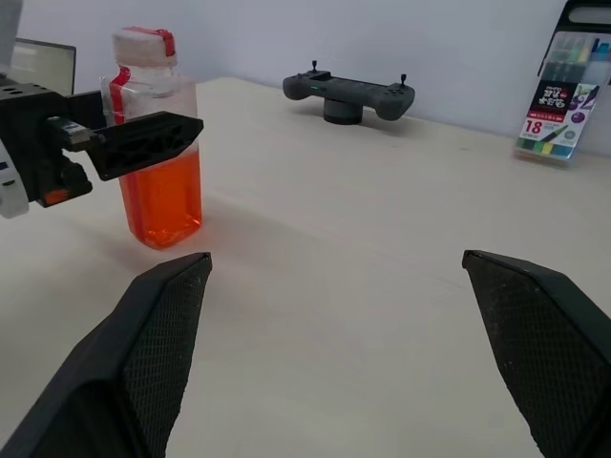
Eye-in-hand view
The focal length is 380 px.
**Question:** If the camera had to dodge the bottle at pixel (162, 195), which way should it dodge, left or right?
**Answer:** Right.

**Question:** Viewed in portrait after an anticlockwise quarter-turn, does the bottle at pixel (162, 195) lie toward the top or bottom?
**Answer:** Bottom.

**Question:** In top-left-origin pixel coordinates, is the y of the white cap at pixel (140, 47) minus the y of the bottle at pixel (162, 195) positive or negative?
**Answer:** Negative.

